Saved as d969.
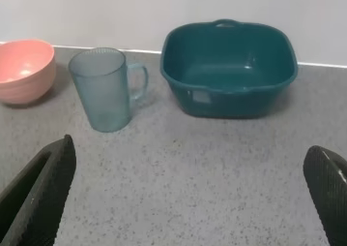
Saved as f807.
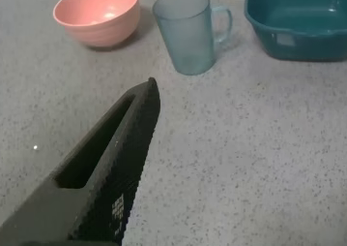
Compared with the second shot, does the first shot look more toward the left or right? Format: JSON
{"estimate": "right"}

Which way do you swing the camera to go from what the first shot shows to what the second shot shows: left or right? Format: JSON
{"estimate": "left"}

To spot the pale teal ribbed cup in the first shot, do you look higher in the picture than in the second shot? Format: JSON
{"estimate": "no"}

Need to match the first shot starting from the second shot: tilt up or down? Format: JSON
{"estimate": "up"}

